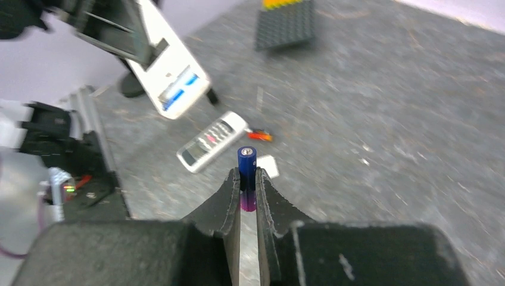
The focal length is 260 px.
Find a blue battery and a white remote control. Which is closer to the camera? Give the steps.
Blue battery: at (246, 152), depth: about 14.1 cm
White remote control: at (225, 130), depth: about 46.8 cm
Compare the depths: 14.1 < 46.8
Closer to the camera: blue battery
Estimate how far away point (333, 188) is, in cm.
37.4
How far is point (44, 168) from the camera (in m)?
0.57
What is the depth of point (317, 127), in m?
0.44
